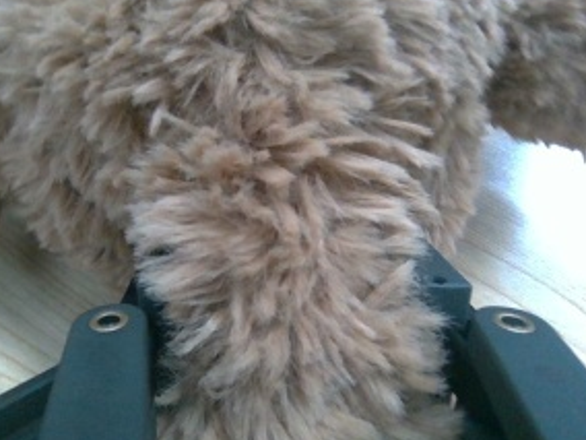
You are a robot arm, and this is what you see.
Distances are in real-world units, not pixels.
range the spot at pixel (x=355, y=236) to the spot at pixel (x=3, y=298)	12.3 cm
the spot at pixel (x=3, y=298) z-depth	13.6 cm
depth at the spot at pixel (x=104, y=228)	8.9 cm
3D dist the plush limb at (x=283, y=335) to the spot at pixel (x=393, y=197)	2.9 cm
the spot at pixel (x=151, y=335) / the spot at pixel (x=415, y=193) distance	5.0 cm
distance the spot at pixel (x=133, y=310) to the spot at pixel (x=104, y=228)	2.6 cm
